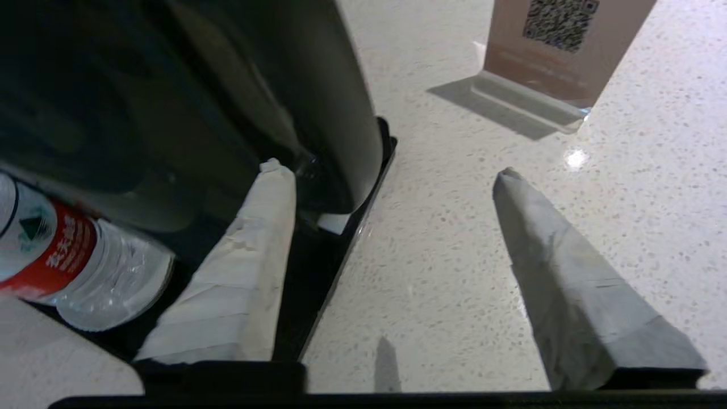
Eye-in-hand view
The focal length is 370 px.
Along the viewing direction, how far away is pixel (12, 323) in m? A rough figure will do. Just the number.
0.28

depth check: pixel (465, 129) beyond pixel (669, 334)? (yes/no)
Yes

Pixel (49, 241) from pixel (12, 323), distance in m? A rough figure will do. Just the number.
0.11

how far away is pixel (626, 232) from pixel (200, 163)
[m] A rough figure will do. Just the number.
0.27

Between pixel (200, 163) and pixel (626, 232), what's closest to the camera?
pixel (200, 163)

I want to know how far pixel (49, 241) is from the camera. [m] A rough figure will do. Just the number.
0.23

what is distance of pixel (313, 292) to the camera
[m] A rough figure will do. Just the number.
0.26

